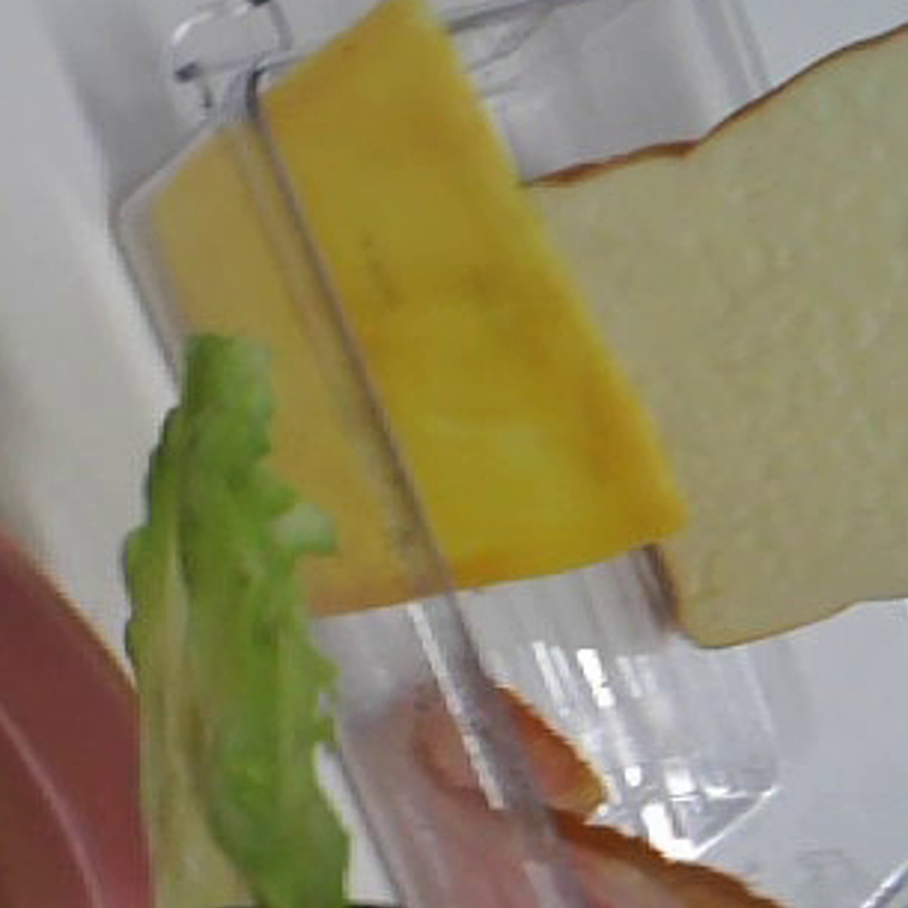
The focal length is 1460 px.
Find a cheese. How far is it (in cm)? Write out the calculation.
Location: (516, 418)
Edge pixels: (278, 85), (513, 577)
Span in pixels = sqrt((513 - 278)^2 + (577 - 85)^2) = 545 px
Actual span: about 7.9 cm
Depth = focal length * actual span / span in pixels = 1460 * 7.9 / 545 = 21.2 cm
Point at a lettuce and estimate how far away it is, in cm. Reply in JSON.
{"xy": [266, 805], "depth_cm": 10.9}
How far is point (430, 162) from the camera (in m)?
0.20
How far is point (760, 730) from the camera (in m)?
0.35
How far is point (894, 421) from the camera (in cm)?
28.1
